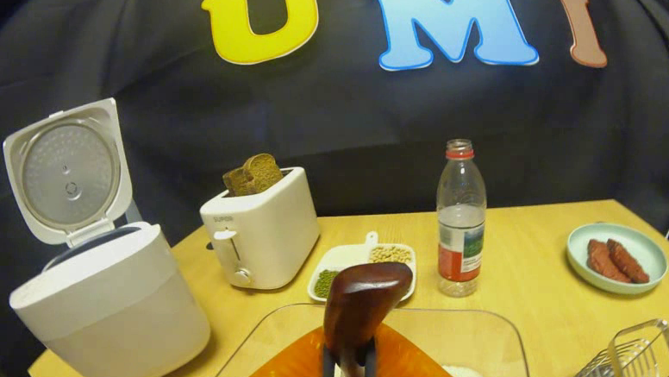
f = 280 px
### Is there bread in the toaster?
Yes, there is bread in the toaster.

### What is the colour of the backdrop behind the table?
The backdrop behind the table is black.

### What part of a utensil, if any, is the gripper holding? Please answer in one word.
Handle

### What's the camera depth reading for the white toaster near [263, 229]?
0.377 metres

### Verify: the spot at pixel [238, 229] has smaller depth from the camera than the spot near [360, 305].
no

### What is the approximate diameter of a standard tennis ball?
About 6.7 centimetres

